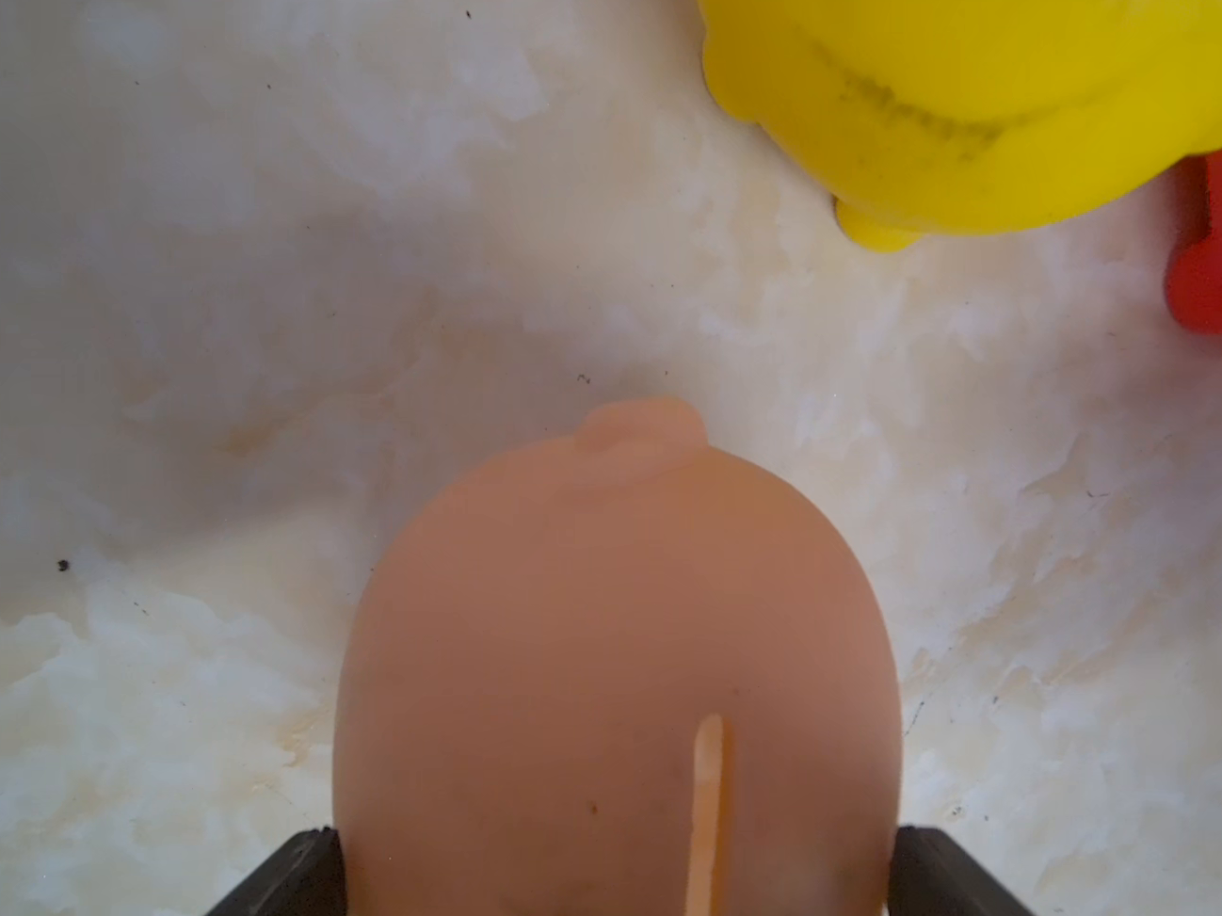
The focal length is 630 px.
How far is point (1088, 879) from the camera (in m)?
0.224
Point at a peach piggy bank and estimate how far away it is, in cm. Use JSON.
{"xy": [619, 687], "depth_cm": 8.0}
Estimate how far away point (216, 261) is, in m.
0.148
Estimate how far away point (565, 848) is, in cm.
7.8
